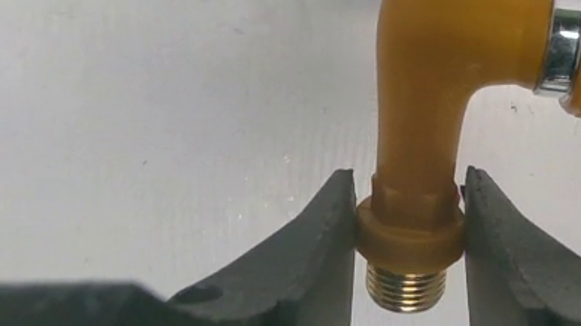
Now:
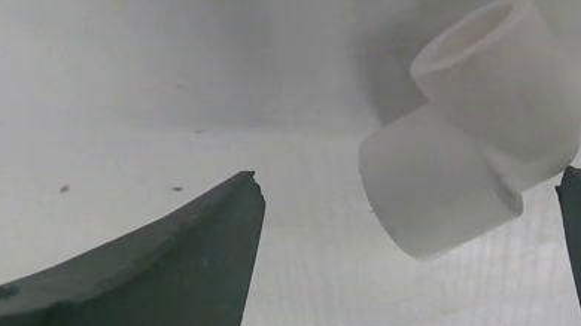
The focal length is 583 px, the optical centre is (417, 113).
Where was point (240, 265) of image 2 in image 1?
on the gripper
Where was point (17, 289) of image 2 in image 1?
on the gripper
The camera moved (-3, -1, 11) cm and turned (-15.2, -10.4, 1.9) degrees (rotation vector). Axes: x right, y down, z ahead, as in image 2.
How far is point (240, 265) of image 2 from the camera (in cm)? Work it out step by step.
Match in image 1: it moves with the camera, so can't triangulate
Depth ~ 13.1 cm
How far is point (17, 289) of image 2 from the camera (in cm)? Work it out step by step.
Match in image 1: it moves with the camera, so can't triangulate
Depth ~ 7.7 cm
